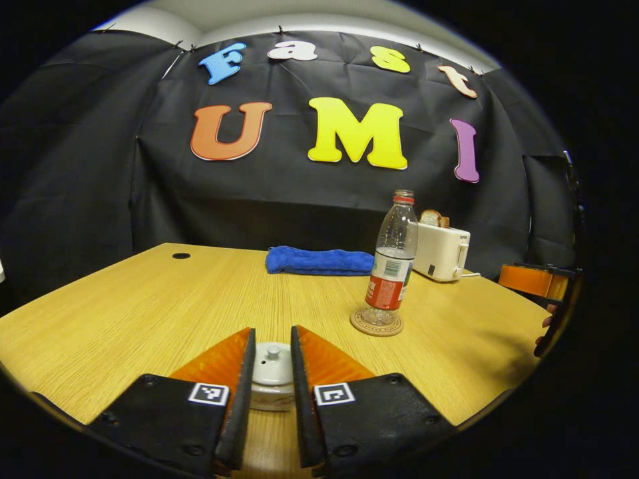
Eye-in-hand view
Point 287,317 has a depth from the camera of 29.6 cm.
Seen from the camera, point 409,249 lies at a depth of 26.7 cm.
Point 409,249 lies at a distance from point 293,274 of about 30.2 cm.
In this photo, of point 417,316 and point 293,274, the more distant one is point 293,274.
